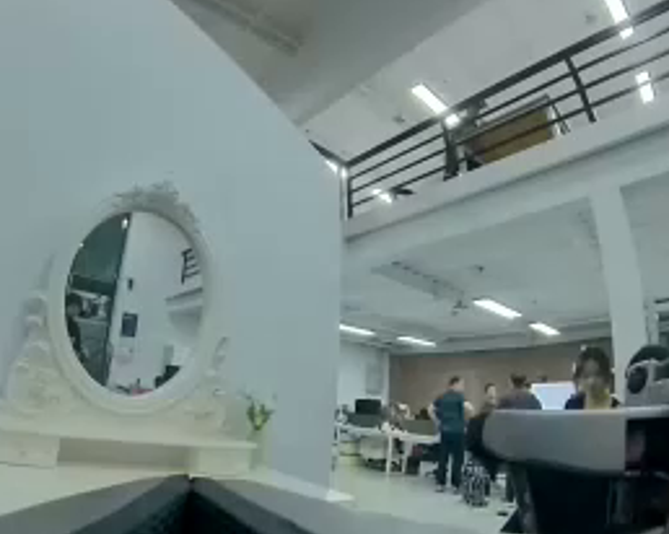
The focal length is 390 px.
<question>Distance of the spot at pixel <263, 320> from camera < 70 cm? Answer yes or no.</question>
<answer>no</answer>
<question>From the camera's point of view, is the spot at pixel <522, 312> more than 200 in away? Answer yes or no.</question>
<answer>yes</answer>
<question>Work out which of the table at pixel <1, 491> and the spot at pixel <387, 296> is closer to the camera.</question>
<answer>the table at pixel <1, 491></answer>
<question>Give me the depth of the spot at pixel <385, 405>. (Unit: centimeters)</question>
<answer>approx. 695.4 cm</answer>
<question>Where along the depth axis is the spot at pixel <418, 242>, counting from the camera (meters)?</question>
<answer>approx. 4.141 m</answer>
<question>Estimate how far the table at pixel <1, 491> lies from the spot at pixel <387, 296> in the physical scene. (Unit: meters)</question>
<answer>approx. 5.478 m</answer>
